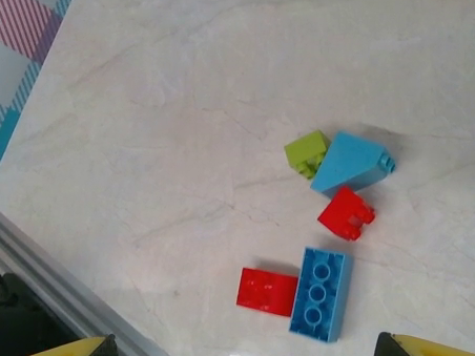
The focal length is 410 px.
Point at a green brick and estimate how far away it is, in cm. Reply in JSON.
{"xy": [305, 153], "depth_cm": 31.7}
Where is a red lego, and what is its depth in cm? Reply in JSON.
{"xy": [347, 211], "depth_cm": 29.3}
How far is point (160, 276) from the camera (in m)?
0.41
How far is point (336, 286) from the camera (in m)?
0.30
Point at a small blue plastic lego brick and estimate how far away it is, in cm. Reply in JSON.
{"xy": [322, 292], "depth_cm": 30.5}
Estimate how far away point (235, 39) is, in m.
0.42
